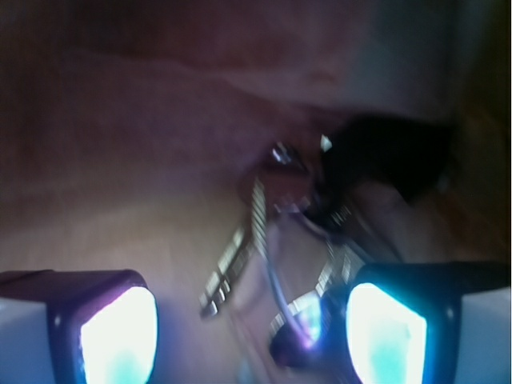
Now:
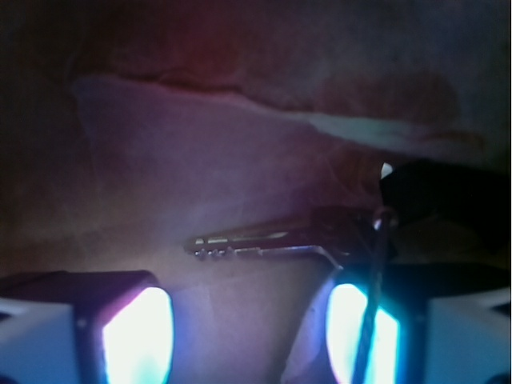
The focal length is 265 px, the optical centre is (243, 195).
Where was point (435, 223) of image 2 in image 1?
[365, 186]
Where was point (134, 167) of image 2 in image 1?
[107, 135]
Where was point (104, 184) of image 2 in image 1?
[81, 148]
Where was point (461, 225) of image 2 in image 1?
[385, 185]
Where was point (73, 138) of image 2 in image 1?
[57, 108]
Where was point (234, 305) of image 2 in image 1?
[190, 253]
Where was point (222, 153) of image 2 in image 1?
[180, 125]
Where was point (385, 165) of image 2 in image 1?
[324, 138]
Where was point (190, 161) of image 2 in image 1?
[154, 131]
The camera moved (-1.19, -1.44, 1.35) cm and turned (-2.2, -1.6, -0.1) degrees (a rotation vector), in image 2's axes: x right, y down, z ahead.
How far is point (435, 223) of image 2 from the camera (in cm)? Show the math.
Match in image 1: (365, 186)
Lens distortion: too large to triangulate
Depth by eye ~ 7.3 cm
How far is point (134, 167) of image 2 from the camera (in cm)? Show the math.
Match in image 1: (107, 135)
Lens distortion: small
With the camera's turn undone = (107, 135) rotated by (2.2, 1.6, 0.1) degrees = (115, 125)
Parallax in y = 125 - 167 = -42 px
Pixels from centre = 125 - 195 = -70 px
Depth = (focal length * move down - pixels from centre * move ahead) / parallax = (265 * (-1.44) - (-70) * 1.35) / (-42) = (-381.6 - (-94.5)) / (-42) = -287.1 / (-42) = 6.8 cm
